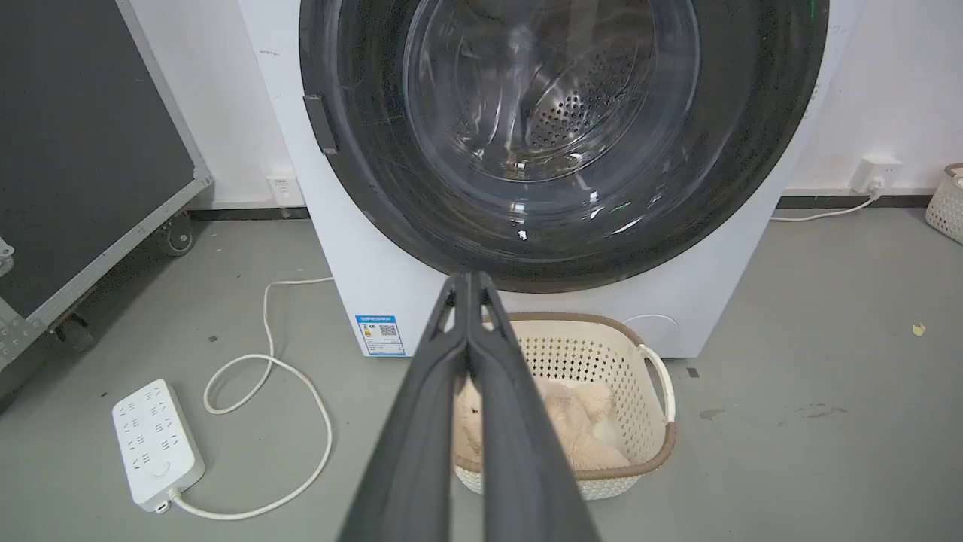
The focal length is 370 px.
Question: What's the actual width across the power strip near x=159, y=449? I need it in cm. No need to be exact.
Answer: 11

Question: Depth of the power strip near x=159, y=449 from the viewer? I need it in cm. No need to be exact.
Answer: 58

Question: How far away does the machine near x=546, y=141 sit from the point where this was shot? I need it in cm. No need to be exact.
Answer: 46

